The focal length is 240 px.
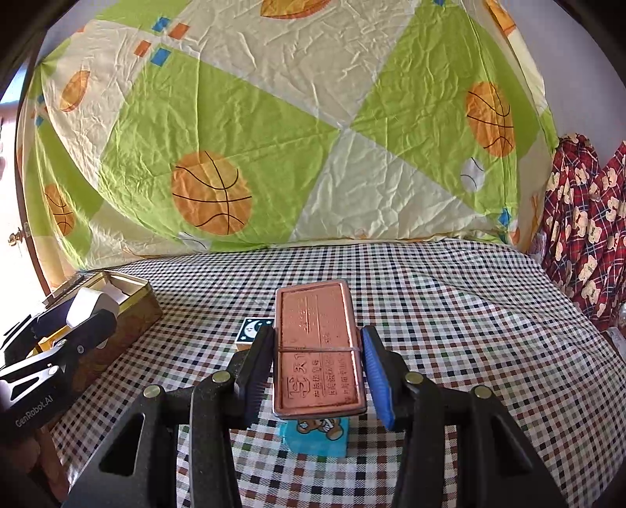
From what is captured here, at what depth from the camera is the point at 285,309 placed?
0.127 m

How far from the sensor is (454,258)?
35.2 centimetres

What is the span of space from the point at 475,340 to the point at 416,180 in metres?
0.282

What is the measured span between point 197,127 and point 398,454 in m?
0.487

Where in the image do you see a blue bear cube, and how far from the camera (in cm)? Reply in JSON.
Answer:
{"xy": [316, 436], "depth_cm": 11.6}

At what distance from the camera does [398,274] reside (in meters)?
0.331

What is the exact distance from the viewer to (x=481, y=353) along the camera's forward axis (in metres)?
0.185

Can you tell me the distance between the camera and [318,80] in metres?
0.296

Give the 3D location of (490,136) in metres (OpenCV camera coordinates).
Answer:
(0.335, -0.255, 0.315)

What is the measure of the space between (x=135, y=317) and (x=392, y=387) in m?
0.302

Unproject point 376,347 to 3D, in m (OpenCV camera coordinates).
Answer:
(0.026, 0.033, 0.096)

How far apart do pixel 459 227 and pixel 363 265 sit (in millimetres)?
222

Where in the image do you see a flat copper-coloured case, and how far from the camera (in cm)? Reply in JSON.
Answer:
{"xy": [316, 352], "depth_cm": 10.8}

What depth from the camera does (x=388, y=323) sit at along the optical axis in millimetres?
245

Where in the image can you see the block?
[92,303]

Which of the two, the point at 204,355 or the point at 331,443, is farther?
the point at 204,355

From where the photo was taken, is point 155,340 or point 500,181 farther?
point 500,181

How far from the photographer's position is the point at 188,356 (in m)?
0.216

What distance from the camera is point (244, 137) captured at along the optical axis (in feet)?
1.099

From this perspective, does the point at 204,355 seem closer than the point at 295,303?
No
